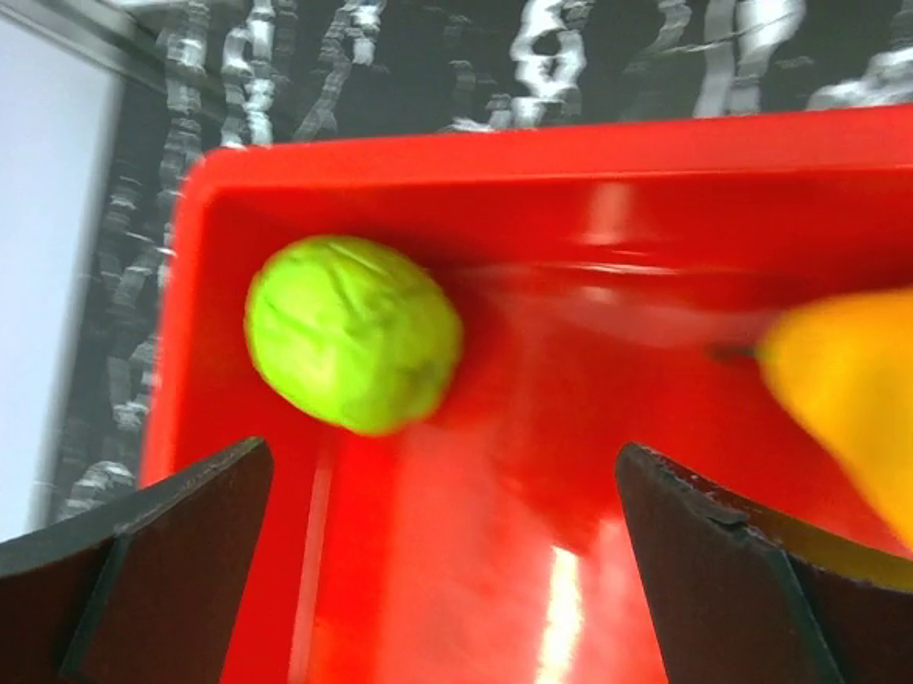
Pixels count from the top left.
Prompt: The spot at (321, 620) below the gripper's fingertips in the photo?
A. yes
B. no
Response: A

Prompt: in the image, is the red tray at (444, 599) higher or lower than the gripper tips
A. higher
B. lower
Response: B

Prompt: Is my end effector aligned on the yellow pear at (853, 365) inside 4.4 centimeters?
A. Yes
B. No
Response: B

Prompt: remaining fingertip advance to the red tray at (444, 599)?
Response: 0.6 centimeters

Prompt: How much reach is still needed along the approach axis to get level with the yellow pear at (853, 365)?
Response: 1.5 centimeters

